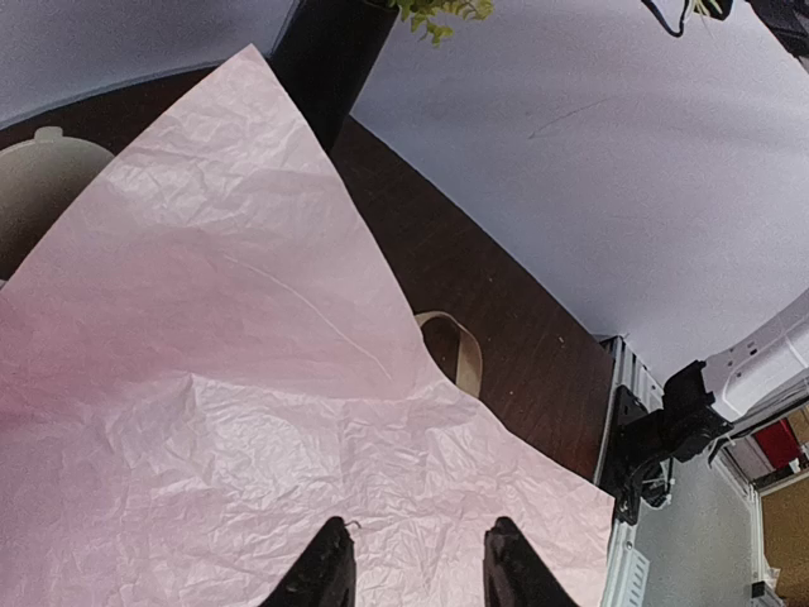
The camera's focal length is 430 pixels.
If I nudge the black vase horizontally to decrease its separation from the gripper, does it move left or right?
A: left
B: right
B
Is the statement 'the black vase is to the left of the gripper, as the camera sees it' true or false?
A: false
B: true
B
